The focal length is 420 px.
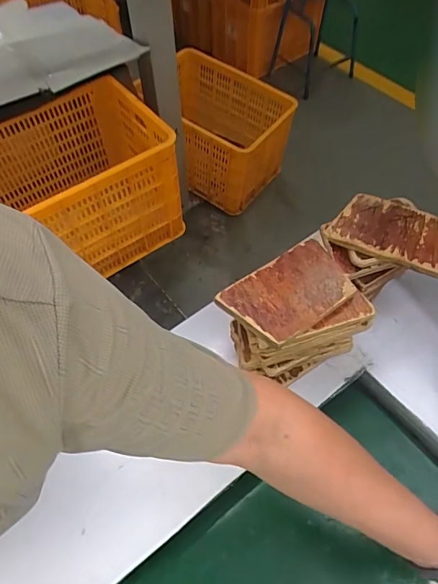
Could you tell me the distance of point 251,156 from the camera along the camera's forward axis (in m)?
1.918

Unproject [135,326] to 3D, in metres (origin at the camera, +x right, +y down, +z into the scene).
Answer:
(-0.052, 0.022, 0.257)

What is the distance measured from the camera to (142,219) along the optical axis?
4.389 feet

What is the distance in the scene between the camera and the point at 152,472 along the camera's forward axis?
58.5 centimetres

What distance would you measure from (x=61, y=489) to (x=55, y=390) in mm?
461

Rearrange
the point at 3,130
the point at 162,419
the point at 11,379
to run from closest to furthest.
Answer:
the point at 11,379, the point at 162,419, the point at 3,130

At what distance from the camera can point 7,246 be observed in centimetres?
19.0

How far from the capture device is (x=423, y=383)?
2.206 feet

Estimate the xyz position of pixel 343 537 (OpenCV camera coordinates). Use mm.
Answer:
(179, 350, 597)

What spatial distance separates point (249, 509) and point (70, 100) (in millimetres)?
1405

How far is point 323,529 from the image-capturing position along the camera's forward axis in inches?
23.65

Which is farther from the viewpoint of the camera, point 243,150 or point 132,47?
point 243,150

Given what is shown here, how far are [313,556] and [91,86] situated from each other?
147.6cm

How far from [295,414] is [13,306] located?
10.55 inches

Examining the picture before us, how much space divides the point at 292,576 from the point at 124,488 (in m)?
0.260

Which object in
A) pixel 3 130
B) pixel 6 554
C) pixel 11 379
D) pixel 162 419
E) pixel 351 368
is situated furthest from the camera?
pixel 3 130

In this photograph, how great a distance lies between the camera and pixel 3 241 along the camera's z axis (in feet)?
0.620

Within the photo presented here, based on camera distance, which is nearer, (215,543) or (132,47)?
(215,543)

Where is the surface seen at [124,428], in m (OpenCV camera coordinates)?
(-0.057, 0.082, 0.250)

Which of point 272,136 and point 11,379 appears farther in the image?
point 272,136

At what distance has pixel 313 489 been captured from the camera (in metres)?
0.397

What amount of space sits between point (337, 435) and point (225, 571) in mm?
320

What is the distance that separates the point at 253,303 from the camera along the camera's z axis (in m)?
0.562
